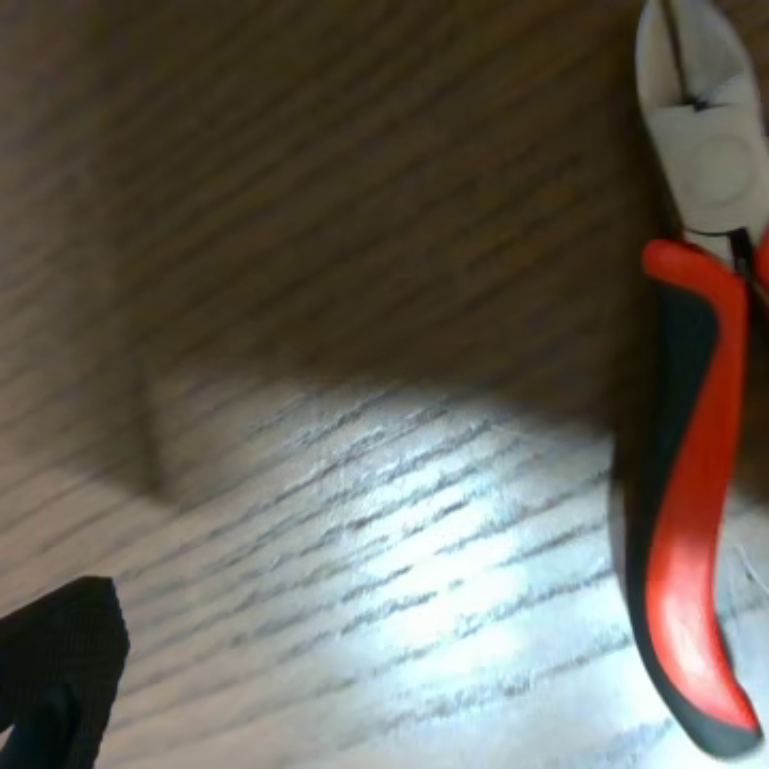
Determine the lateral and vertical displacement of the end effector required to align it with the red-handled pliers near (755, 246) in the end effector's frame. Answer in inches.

right: 1.5 in, up: 2.0 in

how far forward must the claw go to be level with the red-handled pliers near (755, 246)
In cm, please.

1.3 cm

